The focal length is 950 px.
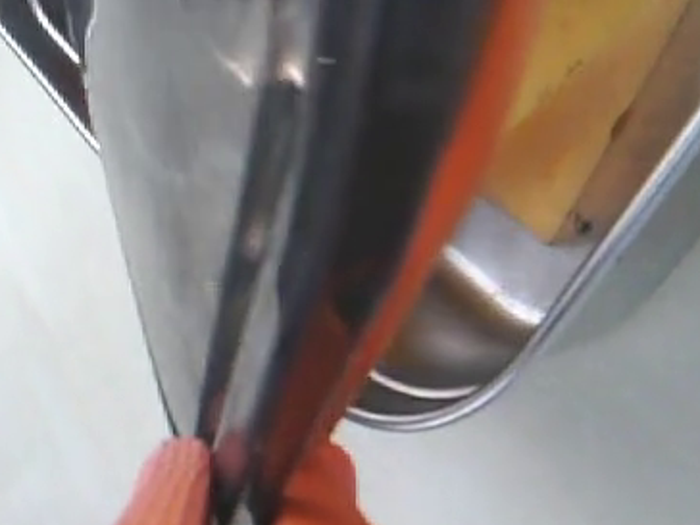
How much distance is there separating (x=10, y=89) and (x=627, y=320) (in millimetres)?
279

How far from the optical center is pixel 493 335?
0.726 feet

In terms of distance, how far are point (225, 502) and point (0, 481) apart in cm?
32.3

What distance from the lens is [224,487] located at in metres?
0.099

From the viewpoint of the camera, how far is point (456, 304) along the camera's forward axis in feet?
0.744

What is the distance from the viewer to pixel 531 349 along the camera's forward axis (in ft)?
0.492

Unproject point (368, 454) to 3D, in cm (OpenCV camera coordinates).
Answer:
(0.5, 5.1, 25.4)

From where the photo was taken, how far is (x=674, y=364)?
20.1 centimetres

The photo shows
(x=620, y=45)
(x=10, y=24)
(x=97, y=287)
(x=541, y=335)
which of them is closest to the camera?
(x=541, y=335)

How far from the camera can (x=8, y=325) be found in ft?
1.255

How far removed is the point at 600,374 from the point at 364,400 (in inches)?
2.40

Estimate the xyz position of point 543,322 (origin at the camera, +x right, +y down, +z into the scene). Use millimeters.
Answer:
(29, 9, 149)

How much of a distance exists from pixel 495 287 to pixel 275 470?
0.435 ft

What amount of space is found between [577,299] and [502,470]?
0.092 metres

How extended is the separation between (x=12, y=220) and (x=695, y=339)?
0.279 metres

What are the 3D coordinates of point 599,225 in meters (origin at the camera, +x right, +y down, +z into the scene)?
(0.053, -0.008, 0.211)

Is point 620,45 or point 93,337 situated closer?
point 620,45

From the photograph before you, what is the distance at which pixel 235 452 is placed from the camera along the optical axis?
104 millimetres

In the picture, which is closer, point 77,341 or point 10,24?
point 10,24

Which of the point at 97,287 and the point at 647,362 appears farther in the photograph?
the point at 97,287

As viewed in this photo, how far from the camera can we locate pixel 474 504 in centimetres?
23.2

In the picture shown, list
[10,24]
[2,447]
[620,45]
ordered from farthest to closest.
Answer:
[2,447] > [10,24] > [620,45]

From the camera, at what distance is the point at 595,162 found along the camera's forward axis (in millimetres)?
207
